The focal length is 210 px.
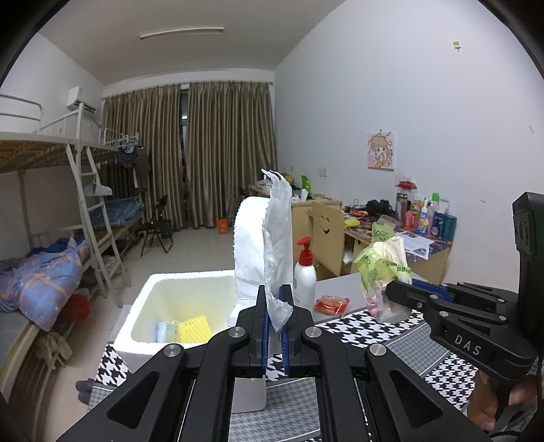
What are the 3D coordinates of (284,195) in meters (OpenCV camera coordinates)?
(0.006, -0.026, 0.129)

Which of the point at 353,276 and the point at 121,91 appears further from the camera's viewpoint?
the point at 121,91

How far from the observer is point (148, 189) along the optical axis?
3190 mm

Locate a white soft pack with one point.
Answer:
[259, 252]

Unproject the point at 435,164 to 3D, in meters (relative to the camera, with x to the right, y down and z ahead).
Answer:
(1.035, -0.464, 0.990)

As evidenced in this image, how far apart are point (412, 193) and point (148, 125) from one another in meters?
3.96

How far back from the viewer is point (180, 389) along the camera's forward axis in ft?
0.17

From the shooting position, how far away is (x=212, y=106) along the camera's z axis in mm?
3123

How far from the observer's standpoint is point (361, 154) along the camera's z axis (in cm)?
166.3

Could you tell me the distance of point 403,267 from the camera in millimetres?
158

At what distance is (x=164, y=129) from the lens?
298.8 cm

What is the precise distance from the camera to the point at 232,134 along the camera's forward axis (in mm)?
3414

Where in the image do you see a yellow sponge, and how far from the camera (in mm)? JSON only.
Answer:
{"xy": [194, 328], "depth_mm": 313}

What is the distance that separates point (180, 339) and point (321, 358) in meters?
0.31

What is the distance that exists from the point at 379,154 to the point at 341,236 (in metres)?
0.87

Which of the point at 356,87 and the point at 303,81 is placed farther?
the point at 303,81

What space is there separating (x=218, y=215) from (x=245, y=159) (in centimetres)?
114.9

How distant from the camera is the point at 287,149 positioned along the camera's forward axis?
326.3cm

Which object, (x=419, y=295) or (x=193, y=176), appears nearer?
(x=419, y=295)
